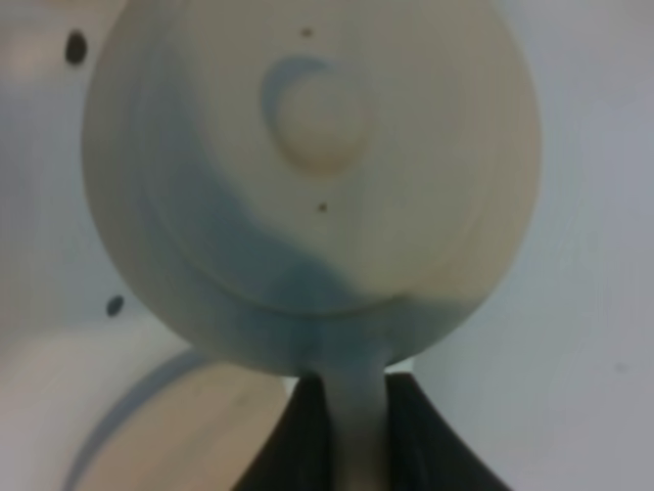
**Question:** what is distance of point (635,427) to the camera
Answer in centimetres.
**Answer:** Depth: 35.4 centimetres.

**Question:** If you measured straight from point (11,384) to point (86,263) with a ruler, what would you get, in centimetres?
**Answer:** ~4.3 centimetres

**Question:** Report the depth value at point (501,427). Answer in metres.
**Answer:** Point (501,427) sits about 0.335 metres away.

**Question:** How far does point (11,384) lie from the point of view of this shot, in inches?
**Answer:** Around 7.7 inches.

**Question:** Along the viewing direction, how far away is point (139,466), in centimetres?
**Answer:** About 24.4 centimetres from the camera.

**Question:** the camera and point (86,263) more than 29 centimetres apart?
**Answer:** No

